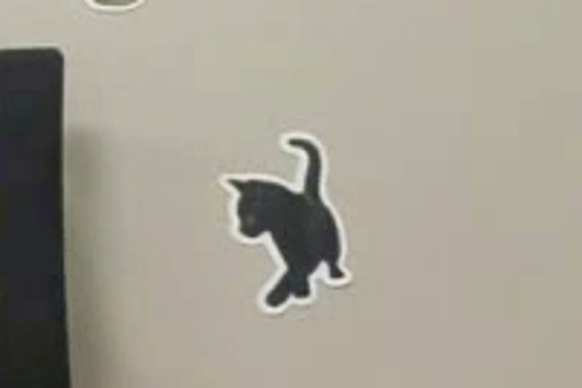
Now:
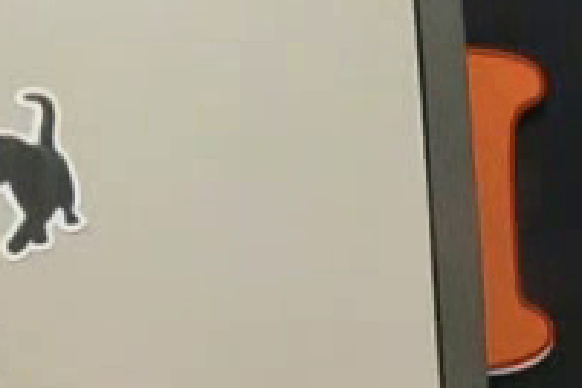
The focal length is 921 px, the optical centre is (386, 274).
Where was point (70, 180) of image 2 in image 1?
[335, 232]
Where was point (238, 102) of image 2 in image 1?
[499, 154]
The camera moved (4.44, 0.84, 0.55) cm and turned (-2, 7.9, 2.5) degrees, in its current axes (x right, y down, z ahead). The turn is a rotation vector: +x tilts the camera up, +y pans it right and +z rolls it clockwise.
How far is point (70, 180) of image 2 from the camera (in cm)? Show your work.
In image 1: (335, 232)
Lens distortion: too large to triangulate
Estimated depth ≈ 30.6 cm
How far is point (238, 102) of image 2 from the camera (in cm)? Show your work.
In image 1: (499, 154)
Lens distortion: too large to triangulate
Estimated depth ≈ 31.3 cm
